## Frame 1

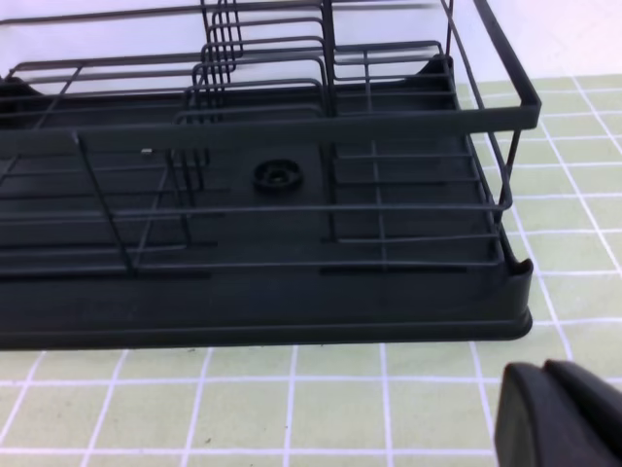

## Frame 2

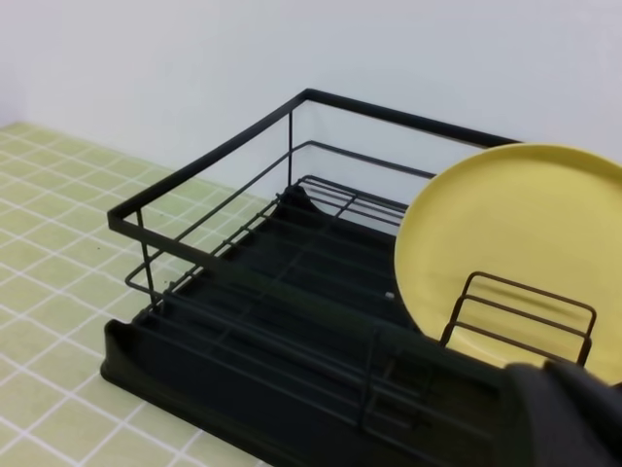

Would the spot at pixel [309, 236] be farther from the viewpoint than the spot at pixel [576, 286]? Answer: yes
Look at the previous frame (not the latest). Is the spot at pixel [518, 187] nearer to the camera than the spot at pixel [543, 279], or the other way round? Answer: the spot at pixel [543, 279]
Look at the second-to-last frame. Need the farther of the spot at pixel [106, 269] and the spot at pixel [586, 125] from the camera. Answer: the spot at pixel [586, 125]
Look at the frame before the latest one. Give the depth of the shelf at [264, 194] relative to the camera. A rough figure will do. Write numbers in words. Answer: forty-two centimetres
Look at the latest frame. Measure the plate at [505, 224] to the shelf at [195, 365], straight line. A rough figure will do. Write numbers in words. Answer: twenty-five centimetres
